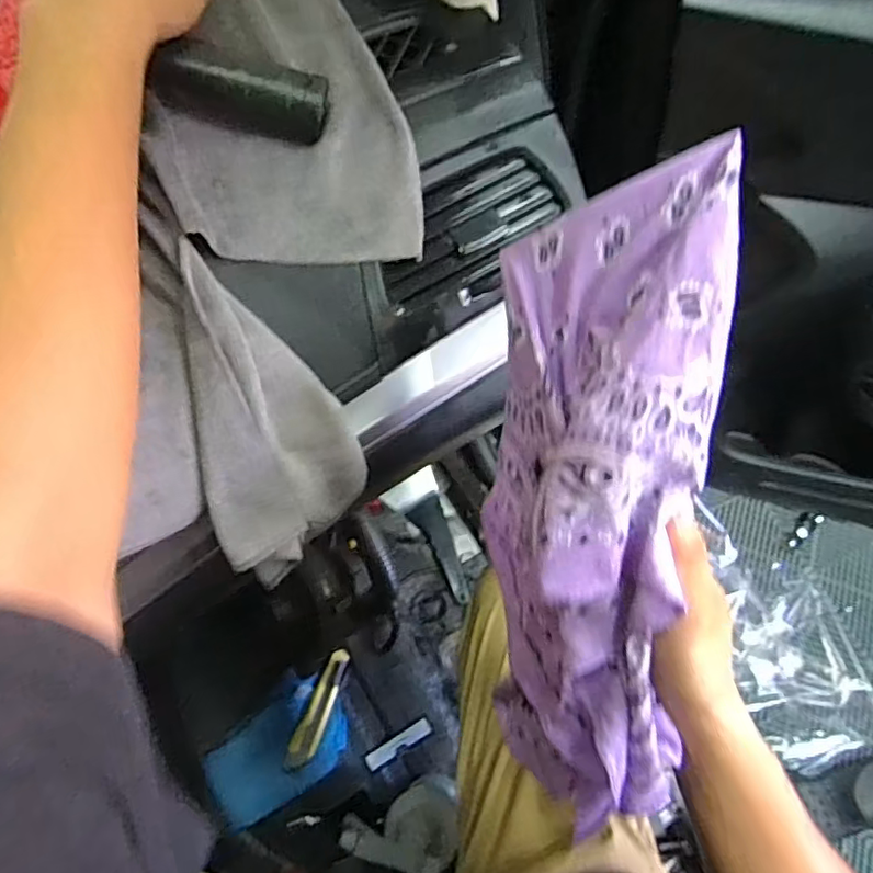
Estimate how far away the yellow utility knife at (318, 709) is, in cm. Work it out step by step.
Opposite edges: (346, 649), (292, 769)
Physical size parallel to the image plane ≈ 18.1 cm
Apparent size = √((346 − 292)² + (769 − 649)²) = 132 px
Focal length ≈ 650 px
Distance from the camera = focal length × physical size ÷ apparent size = 650 × 18.1 ÷ 132 = 89.1 cm
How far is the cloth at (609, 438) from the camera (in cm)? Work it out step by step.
Opposite edges: (632, 176), (582, 838)
Physical size parallel to the image plane ≈ 34.7 cm
Apparent size = √((632 − 582)² + (838 − 176)²) = 664 px
Distance from the camera = focal length × physical size ÷ apparent size = 650 × 34.7 ÷ 664 = 34.0 cm
